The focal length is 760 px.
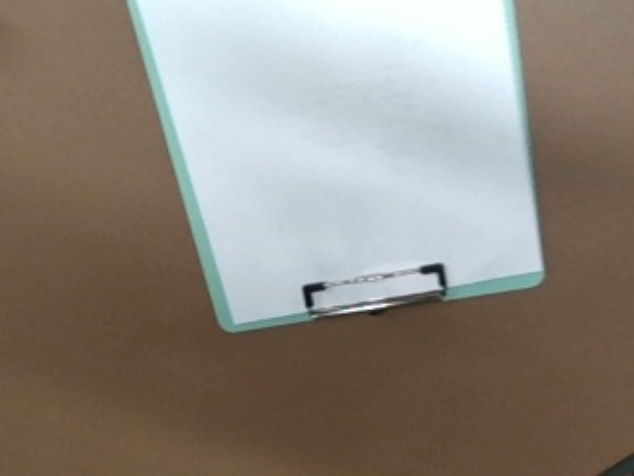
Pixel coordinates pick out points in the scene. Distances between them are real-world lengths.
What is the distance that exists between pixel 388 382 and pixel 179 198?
0.192 m

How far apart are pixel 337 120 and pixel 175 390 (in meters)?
0.231

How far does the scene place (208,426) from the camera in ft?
1.829

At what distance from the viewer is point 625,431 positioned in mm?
518

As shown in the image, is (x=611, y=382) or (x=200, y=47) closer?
(x=200, y=47)

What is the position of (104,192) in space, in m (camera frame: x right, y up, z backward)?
(-0.140, 0.029, -0.508)

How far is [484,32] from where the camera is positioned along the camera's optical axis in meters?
0.446

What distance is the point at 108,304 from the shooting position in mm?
535

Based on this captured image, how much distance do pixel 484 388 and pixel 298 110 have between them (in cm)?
22.8

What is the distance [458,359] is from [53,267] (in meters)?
0.288

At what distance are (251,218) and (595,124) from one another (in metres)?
0.222

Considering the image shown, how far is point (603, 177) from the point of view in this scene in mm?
466

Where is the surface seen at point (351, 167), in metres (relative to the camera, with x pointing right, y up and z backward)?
(0.022, 0.044, -0.480)

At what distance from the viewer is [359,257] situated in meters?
0.498

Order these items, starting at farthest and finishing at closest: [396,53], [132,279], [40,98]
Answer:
1. [132,279]
2. [40,98]
3. [396,53]

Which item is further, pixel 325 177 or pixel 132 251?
pixel 132 251

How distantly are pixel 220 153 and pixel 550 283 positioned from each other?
0.754 feet

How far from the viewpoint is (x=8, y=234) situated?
527mm

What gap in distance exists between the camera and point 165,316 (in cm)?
53.2

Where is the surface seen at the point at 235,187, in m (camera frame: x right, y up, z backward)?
(-0.052, 0.032, -0.494)

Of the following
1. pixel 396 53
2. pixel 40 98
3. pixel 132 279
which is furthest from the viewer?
pixel 132 279

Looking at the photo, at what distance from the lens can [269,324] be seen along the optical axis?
523 millimetres

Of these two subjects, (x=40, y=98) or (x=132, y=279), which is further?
(x=132, y=279)
